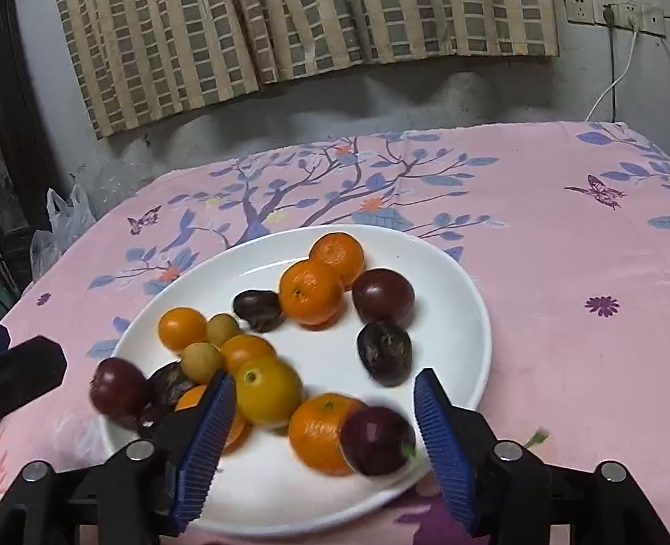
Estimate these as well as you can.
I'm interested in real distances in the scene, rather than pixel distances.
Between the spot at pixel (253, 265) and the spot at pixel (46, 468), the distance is 28 centimeters.
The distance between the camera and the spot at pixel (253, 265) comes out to 33 centimeters.
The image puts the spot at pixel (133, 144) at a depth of 118 centimeters.
